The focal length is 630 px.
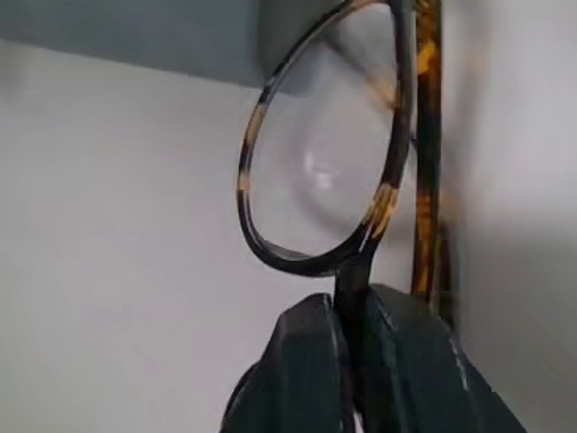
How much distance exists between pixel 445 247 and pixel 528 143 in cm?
2.5

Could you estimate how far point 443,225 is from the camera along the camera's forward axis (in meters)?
0.121

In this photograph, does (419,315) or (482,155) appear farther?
(482,155)

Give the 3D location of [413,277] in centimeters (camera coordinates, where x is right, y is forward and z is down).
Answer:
(2.3, 11.7, 1.1)

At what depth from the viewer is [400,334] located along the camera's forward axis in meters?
0.076

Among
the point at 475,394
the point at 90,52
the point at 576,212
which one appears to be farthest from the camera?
the point at 90,52

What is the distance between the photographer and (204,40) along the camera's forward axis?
0.157 meters

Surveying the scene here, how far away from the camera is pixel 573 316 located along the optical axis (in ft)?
0.345

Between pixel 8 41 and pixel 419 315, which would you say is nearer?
pixel 419 315

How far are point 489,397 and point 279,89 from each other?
0.289 ft

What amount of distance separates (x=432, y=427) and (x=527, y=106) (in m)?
0.077

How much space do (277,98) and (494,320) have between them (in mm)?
65

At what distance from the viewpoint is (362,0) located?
0.401ft

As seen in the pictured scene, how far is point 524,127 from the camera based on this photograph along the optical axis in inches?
4.70

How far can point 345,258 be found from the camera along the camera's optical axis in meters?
0.103

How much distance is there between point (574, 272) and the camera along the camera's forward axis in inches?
4.22

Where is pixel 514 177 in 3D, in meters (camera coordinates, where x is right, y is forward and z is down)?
(0.042, 0.117, -0.007)

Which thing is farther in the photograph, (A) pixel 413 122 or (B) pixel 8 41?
(B) pixel 8 41

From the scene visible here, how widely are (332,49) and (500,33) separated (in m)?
0.034

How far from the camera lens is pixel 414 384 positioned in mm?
68

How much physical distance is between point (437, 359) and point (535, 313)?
4.4 centimetres

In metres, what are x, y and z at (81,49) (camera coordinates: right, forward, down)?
(-0.064, 0.198, -0.052)

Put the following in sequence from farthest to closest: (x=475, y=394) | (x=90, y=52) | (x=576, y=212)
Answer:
1. (x=90, y=52)
2. (x=576, y=212)
3. (x=475, y=394)
